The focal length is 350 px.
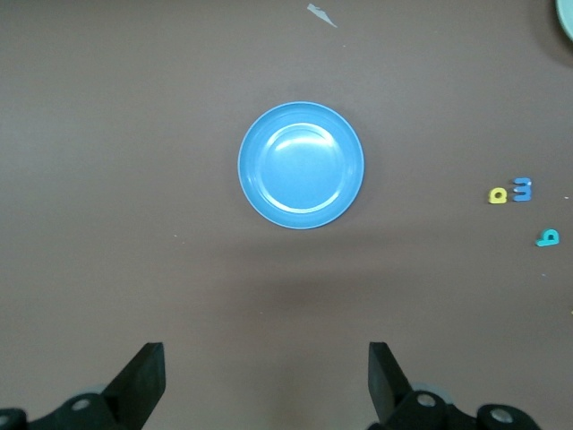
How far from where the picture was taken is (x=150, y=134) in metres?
0.579

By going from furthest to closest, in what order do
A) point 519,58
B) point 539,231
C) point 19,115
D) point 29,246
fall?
point 29,246, point 19,115, point 539,231, point 519,58

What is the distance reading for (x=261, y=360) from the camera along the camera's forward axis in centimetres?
62.8

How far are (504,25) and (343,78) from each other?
245 millimetres

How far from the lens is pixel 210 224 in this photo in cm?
59.5

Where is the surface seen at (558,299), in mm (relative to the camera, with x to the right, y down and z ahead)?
(443, 133, 566)

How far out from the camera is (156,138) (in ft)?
1.901

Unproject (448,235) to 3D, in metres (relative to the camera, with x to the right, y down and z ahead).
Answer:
(0.261, 0.027, 0.564)

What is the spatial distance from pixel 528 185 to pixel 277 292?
44.1 centimetres

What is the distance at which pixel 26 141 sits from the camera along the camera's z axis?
0.599 metres

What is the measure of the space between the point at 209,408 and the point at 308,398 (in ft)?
0.620

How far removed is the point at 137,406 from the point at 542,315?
0.660 m

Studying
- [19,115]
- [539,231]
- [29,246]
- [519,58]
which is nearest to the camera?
[519,58]

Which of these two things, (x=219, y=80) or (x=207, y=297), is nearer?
(x=219, y=80)

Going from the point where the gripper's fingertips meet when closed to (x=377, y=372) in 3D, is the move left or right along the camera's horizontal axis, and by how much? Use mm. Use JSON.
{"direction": "right", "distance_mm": 45}

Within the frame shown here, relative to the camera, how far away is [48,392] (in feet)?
2.218

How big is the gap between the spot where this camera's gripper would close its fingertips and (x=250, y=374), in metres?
0.524

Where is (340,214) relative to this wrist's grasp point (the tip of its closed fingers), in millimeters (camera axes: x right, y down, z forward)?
(92, -69, 386)

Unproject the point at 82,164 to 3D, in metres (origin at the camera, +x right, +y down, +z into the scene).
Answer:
(-0.358, -0.094, 0.597)

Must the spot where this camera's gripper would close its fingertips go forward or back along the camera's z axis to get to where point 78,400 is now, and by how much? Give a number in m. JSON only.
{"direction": "back", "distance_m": 0.061}

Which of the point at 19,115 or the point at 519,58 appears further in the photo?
the point at 19,115

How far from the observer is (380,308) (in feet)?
1.946

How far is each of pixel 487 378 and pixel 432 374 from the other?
0.093 meters

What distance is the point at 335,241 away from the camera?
58.2 centimetres

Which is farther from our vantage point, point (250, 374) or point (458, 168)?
point (250, 374)

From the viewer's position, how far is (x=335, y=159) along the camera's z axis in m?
0.551

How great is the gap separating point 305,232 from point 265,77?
0.846 feet
